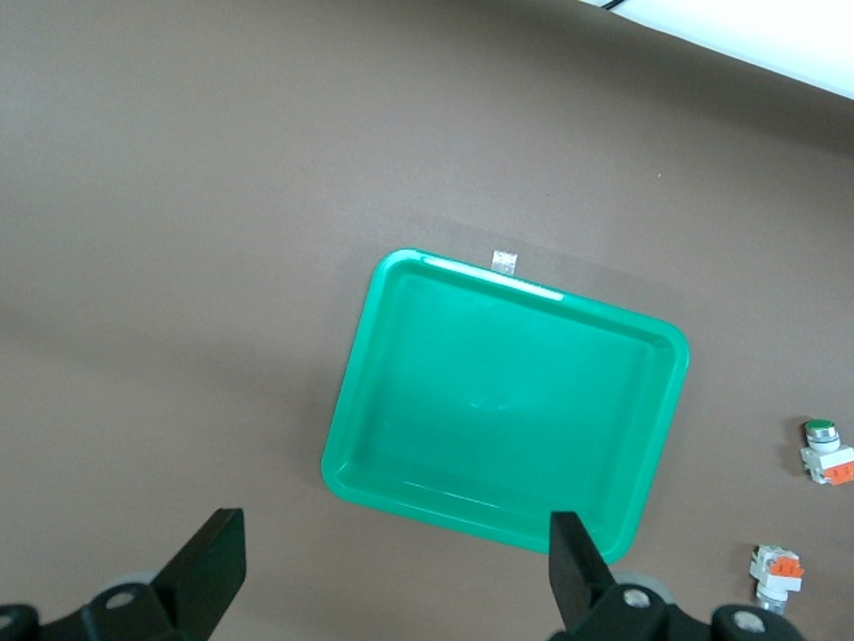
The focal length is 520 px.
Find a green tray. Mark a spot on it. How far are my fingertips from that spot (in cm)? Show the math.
Where the fingertips would meet: at (398, 522), depth: about 16.4 cm
Green tray: at (505, 399), depth: about 55.2 cm
Ahead = object depth - fingertip depth = 55.2 - 16.4 = 38.8 cm
Right of the fingertips: about 8.9 cm
Down from the fingertips: about 1.6 cm
Straight-line distance = sqrt(ahead^2 + right^2 + down^2) = sqrt(38.8^2 + 8.9^2 + 1.6^2) = 39.8 cm
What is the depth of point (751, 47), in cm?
52.8
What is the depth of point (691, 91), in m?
0.54
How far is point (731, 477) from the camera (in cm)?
56.4
